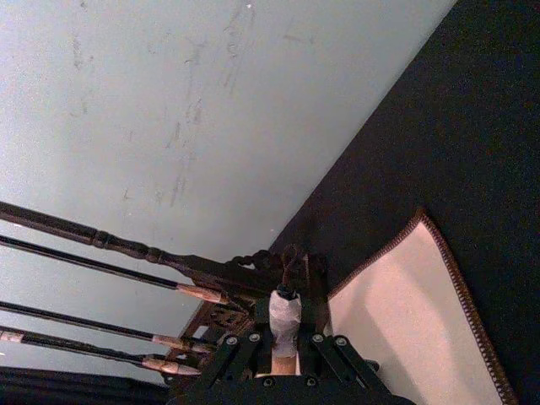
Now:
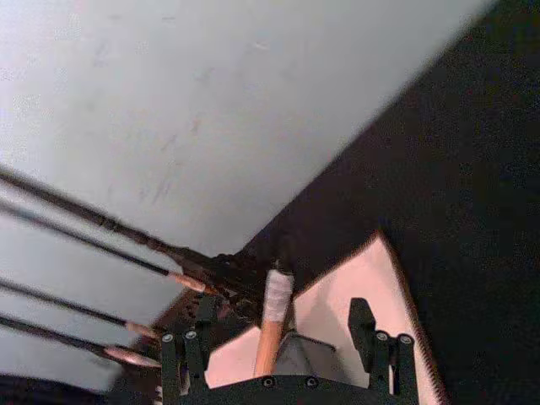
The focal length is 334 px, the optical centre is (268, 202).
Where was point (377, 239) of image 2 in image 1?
[419, 223]
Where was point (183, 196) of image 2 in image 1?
[200, 193]
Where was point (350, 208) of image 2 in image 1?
[384, 187]
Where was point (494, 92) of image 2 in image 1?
out of view
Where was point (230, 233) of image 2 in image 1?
[258, 226]
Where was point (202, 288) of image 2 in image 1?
[218, 299]
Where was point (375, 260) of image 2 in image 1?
[419, 247]
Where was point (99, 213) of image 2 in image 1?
[86, 231]
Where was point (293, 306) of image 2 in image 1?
[328, 307]
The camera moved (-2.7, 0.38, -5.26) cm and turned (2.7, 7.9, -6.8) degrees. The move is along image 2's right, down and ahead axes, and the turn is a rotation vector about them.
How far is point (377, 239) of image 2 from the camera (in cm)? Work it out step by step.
Same point in image 1: (419, 223)
Lens distortion: small
With the camera's turn undone = (419, 223) rotated by (-2.7, -7.9, 6.8) degrees = (363, 252)
Shift in x = 363 − 377 = -14 px
Pixels from centre = 363 − 268 = 95 px
Depth = (focal length × move right − pixels from centre × move ahead) / shift = (334 × (-2.7) − 95 × (-5.26)) / (-14) = (-901.8 − (-499.7)) / (-14) = -402.1 / (-14) = 28.7 cm
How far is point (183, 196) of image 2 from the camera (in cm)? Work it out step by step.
Same point in image 1: (200, 193)
Lens distortion: small
With the camera's turn undone = (200, 193) rotated by (-2.7, -7.9, 6.8) degrees = (151, 198)
Shift in x = 151 − 183 = -32 px
Pixels from centre = 151 − 268 = -117 px
Depth = (focal length × move right − pixels from centre × move ahead) / shift = (334 × (-2.7) − (-117) × (-5.26)) / (-32) = (-901.8 − 615.42) / (-32) = -1517.22 / (-32) = 47.4 cm
